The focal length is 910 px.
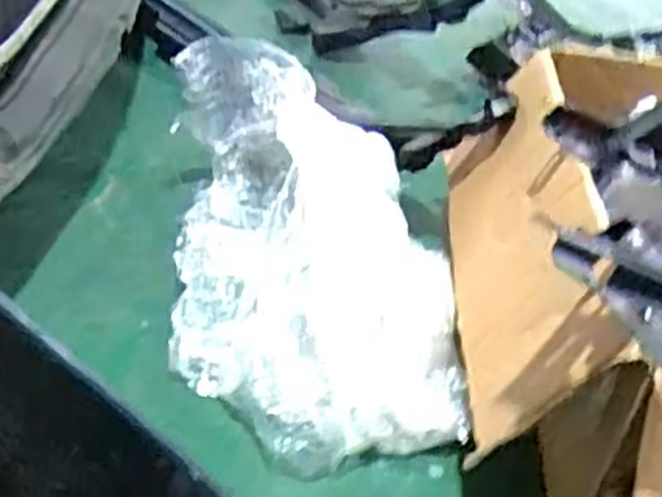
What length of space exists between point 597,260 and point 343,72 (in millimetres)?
1231

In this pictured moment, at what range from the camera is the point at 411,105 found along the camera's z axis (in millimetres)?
1709

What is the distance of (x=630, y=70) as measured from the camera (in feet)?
4.50

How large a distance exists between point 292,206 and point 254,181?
0.26m

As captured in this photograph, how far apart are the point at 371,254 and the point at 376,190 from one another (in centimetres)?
12.1

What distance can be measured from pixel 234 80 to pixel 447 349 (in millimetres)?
565

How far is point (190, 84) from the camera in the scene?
1425mm

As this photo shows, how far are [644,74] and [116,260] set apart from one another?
0.83 meters

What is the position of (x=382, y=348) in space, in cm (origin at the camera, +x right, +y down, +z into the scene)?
(6.1, 11.8, 108.5)

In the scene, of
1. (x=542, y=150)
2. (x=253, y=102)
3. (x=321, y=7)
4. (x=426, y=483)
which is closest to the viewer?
(x=426, y=483)

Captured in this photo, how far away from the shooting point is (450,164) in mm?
1364

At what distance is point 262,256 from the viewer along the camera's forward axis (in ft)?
4.08

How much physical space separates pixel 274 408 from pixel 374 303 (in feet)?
0.57

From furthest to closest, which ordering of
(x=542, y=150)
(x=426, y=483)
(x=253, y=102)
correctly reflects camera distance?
1. (x=253, y=102)
2. (x=542, y=150)
3. (x=426, y=483)

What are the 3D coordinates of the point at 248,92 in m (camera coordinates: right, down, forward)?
(-0.125, -0.236, 1.375)

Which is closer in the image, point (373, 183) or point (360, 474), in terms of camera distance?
point (360, 474)

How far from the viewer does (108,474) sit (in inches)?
14.43

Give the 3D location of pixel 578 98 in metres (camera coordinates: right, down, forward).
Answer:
(0.386, -0.233, 1.440)

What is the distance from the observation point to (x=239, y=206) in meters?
1.43

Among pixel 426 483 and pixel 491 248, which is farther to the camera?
pixel 491 248

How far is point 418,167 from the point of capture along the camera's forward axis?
1.34 m

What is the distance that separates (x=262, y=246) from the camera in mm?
1245

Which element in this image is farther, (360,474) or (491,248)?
(491,248)
